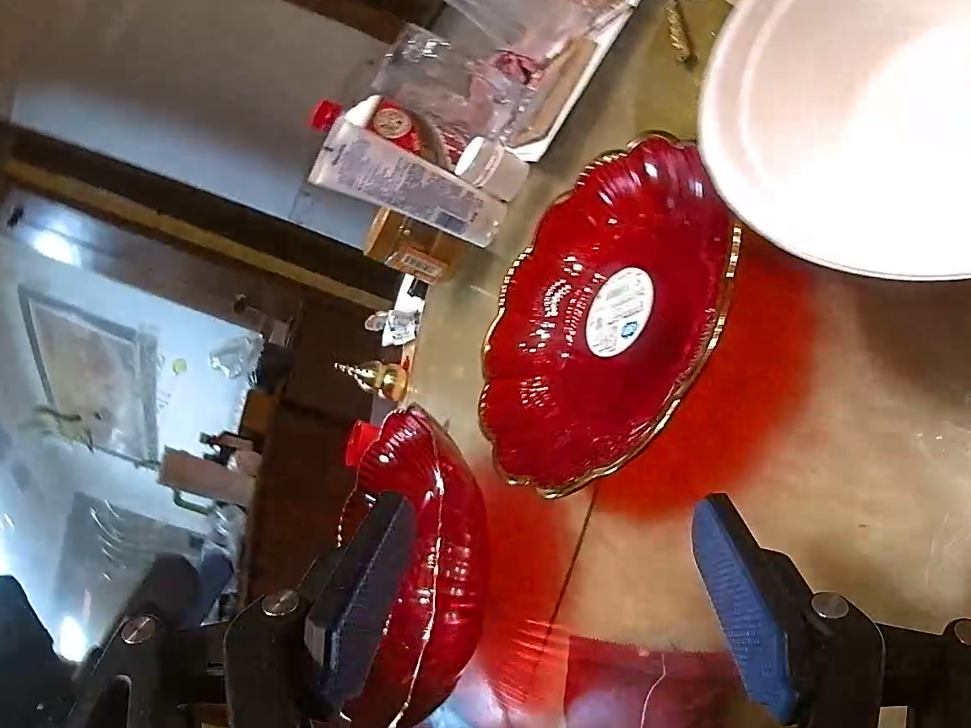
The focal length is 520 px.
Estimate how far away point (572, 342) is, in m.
0.254
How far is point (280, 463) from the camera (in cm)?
115.9
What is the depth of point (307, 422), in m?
1.267
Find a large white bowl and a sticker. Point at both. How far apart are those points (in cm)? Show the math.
Large white bowl: at (860, 58), depth: about 13.1 cm
Sticker: at (621, 310), depth: about 23.0 cm
Offset across the image: about 10.9 cm
Depth offset = 23.0 - 13.1 = 9.9 cm
Total distance = sqrt(offset across the image^2 + depth offset^2) = sqrt(10.9^2 + 9.9^2) = 14.7 cm
